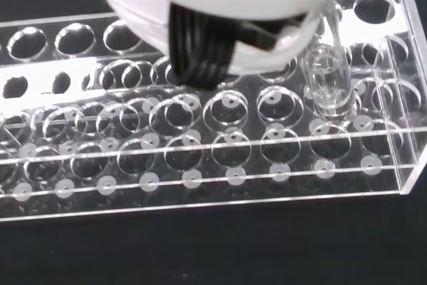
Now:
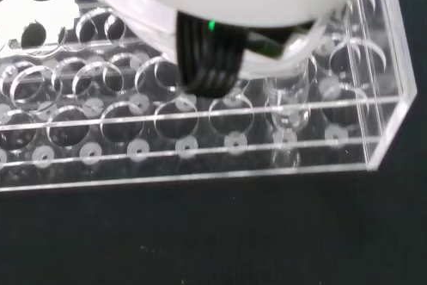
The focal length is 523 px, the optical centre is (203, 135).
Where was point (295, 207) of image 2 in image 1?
[334, 229]
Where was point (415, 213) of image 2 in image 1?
out of view
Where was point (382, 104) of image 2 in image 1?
[415, 134]
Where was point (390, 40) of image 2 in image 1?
[423, 80]
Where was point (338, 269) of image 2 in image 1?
out of view
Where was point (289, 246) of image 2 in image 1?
[329, 264]
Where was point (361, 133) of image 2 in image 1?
[393, 161]
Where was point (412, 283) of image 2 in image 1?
out of view
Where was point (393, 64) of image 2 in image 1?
out of view
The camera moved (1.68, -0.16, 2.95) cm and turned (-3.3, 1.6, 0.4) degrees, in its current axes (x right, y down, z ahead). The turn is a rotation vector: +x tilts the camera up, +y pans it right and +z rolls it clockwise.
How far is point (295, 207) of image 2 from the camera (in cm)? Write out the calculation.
In image 1: (334, 229)
Lens distortion: small
With the camera's turn undone = (334, 229) rotated by (3.3, -1.6, -0.4) degrees = (318, 197)
Disparity in x = 318 - 295 = 23 px
Pixels from centre = 318 - 203 = 115 px
Depth = (focal length · move right - pixels from centre · move ahead) / disparity = (523 · 1.68 - 115 · 2.95) / 23 = (878.64 - 339.25) / 23 = 539.39 / 23 = 23.5 cm
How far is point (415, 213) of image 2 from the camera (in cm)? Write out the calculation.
In image 1: out of view, so can't triangulate
Depth ≈ 23.6 cm
